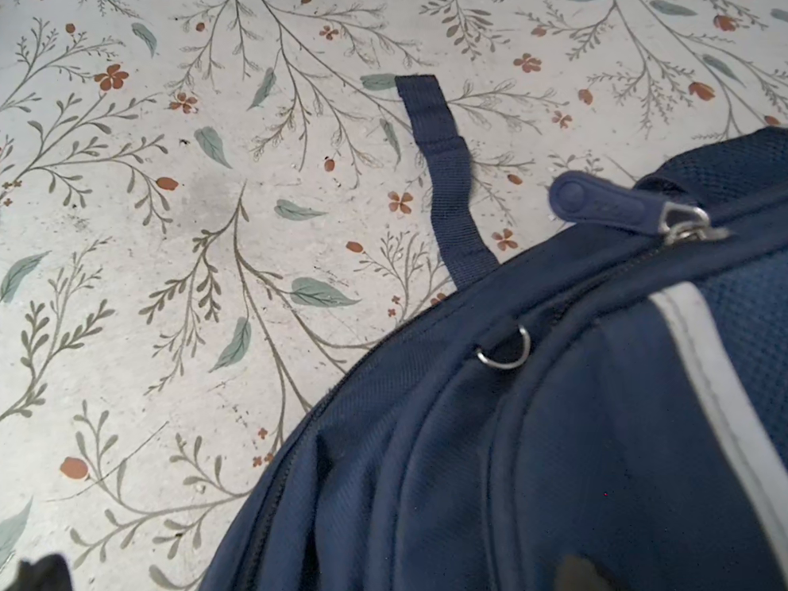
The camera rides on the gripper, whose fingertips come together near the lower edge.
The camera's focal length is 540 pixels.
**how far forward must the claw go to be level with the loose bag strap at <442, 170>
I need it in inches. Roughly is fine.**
8

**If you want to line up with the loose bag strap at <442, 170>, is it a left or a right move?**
right

